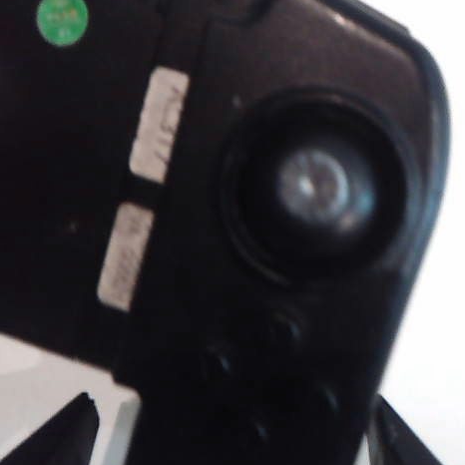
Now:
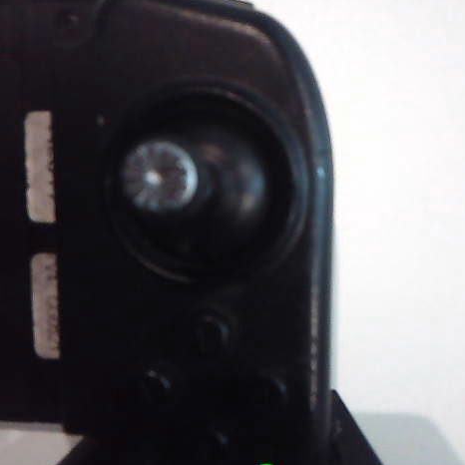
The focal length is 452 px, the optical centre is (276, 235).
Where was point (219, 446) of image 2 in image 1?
moved
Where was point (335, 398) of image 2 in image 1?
on the gripper
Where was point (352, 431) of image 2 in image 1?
on the gripper
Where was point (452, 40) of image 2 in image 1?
out of view
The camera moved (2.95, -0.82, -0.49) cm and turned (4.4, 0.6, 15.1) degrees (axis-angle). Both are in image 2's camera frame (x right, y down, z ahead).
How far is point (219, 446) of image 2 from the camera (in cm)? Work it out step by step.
In image 1: it moved, so can't triangulate
Depth ≈ 8.1 cm
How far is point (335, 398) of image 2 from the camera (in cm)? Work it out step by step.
In image 1: it moves with the camera, so can't triangulate
Depth ≈ 9.3 cm
